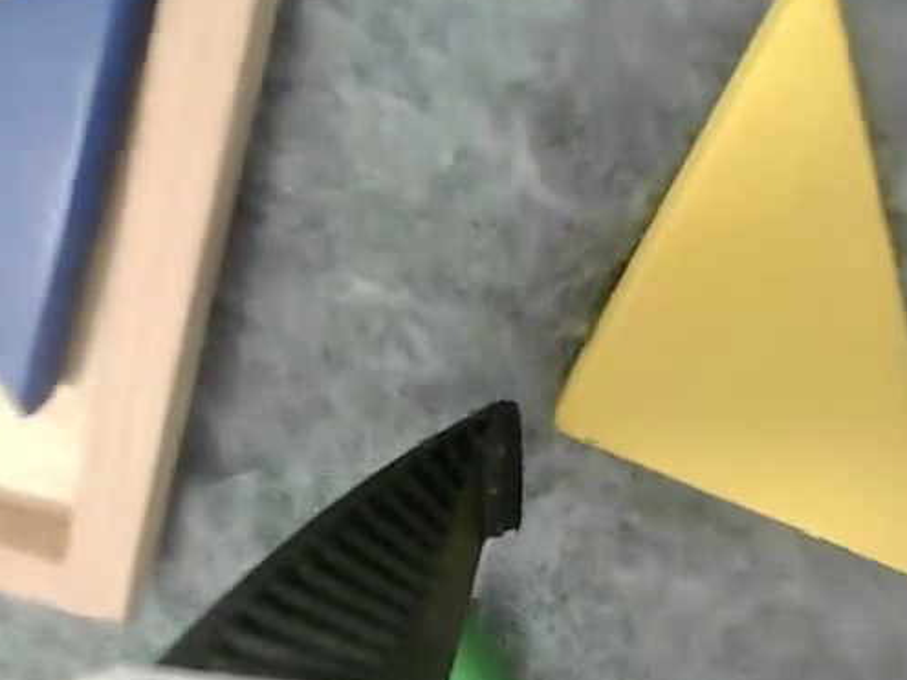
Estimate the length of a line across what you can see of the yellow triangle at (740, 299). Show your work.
True size ~ 4.3 cm
Opposite edges: (590, 332), (896, 266)
Size in the image = sqrt((896 - 590)**2 + (332 - 266)**2) = 313 px
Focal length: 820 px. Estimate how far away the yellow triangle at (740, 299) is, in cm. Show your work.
Distance from the camera = focal length * true size / size in the image = 820 * 4.3 / 313 = 11.3 cm
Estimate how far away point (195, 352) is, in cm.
12.2
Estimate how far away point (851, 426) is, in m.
0.120
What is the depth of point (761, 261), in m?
0.111
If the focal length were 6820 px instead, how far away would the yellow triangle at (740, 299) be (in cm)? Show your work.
Distance from the camera = focal length * true size / size in the image = 6820 * 4.3 / 313 = 93.7 cm
